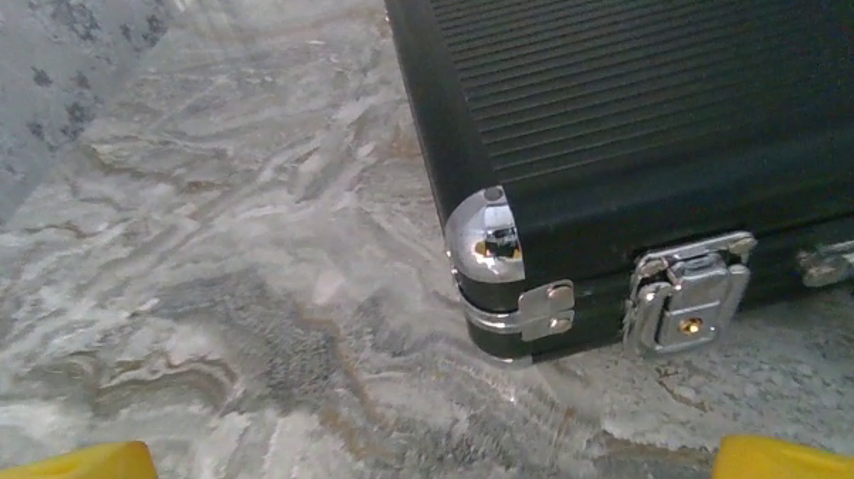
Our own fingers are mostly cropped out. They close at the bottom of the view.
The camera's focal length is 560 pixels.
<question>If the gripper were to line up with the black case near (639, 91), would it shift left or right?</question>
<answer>Right.</answer>
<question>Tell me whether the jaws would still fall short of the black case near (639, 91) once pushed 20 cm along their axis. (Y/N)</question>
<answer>N.</answer>
